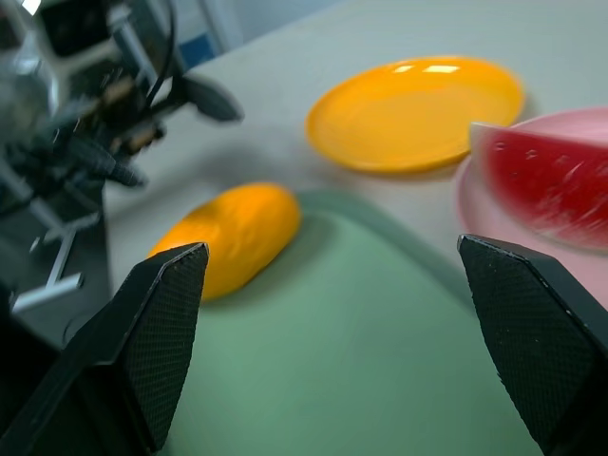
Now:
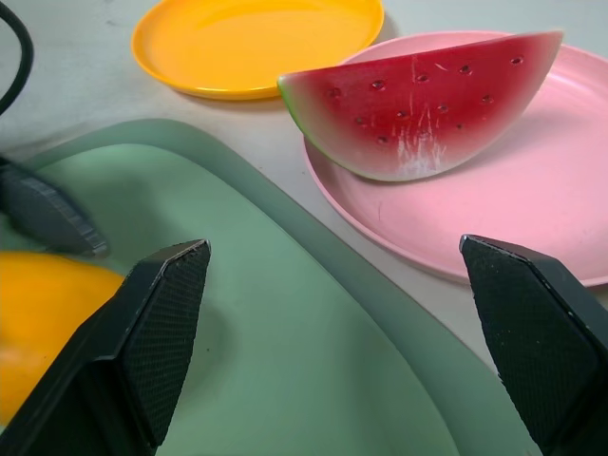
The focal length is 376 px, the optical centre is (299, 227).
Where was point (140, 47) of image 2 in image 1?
[308, 129]
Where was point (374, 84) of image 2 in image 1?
[524, 165]
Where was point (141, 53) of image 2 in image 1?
[309, 135]
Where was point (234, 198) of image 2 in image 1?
[390, 257]
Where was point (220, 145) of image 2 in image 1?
[376, 211]
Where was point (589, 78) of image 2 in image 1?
out of view
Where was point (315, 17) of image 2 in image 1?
[458, 96]
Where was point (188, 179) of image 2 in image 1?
[351, 239]
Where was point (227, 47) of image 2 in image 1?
[378, 126]
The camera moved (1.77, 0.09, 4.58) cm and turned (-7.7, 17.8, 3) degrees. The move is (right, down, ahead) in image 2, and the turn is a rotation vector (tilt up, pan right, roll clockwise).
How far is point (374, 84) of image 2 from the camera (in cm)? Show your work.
Match in image 1: (524, 165)
Lens distortion: small
Corrected for the turn = (524, 165) rotated by (7.7, -17.8, -3) degrees = (386, 114)
Disparity in y = 114 - 84 = 30 px
Pixels from centre = 114 - 227 = -113 px
Depth = (focal length · move down - pixels from centre · move ahead) / disparity = (376 · 0.09 - (-113) · 4.58) / 30 = (33.84 - (-517.54)) / 30 = 551.38 / 30 = 18.4 cm
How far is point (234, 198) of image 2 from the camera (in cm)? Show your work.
Match in image 1: (390, 257)
Lens distortion: small
Corrected for the turn = (390, 257) rotated by (7.7, -17.8, -3) degrees = (271, 204)
Disparity in x = 271 - 234 = 37 px
Pixels from centre = 271 - 299 = -28 px
Depth = (focal length · move right - pixels from centre · move ahead) / disparity = (376 · 1.77 - (-28) · 4.58) / 37 = (665.52 - (-128.24)) / 37 = 793.76 / 37 = 21.5 cm
